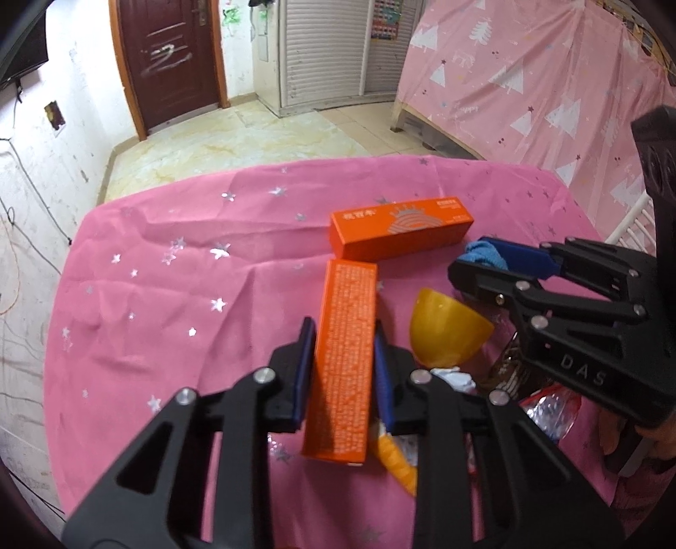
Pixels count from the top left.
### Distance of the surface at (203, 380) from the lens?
It's about 10.8 cm away.

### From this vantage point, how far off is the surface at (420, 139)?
Estimated at 173.1 cm.

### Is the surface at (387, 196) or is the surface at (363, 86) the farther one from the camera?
The surface at (363, 86) is the more distant one.

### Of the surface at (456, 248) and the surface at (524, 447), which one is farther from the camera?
The farther one is the surface at (456, 248).

